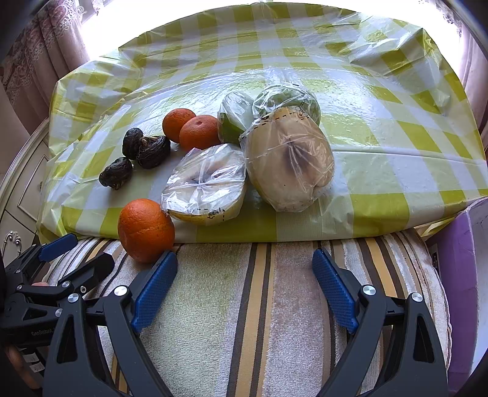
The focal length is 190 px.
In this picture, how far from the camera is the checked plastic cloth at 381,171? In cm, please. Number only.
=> 13.0
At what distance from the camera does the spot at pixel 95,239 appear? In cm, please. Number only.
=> 14.6
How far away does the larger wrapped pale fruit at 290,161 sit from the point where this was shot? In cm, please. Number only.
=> 10.2
